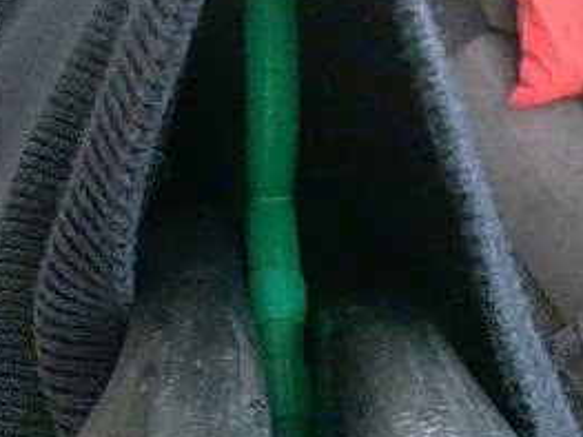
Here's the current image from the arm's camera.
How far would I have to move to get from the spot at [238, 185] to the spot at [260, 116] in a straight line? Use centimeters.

Around 0.9 centimeters.

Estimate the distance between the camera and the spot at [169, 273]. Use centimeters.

Around 8.0 centimeters.

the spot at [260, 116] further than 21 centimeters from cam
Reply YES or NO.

NO.

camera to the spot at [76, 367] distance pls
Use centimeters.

Around 7.7 centimeters.

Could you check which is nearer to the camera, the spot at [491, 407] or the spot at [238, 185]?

The spot at [491, 407].

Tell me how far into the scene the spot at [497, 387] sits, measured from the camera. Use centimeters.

Around 7.6 centimeters.

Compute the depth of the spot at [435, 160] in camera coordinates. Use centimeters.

Around 7.8 centimeters.

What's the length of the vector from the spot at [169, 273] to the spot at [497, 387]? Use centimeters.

Around 3.0 centimeters.

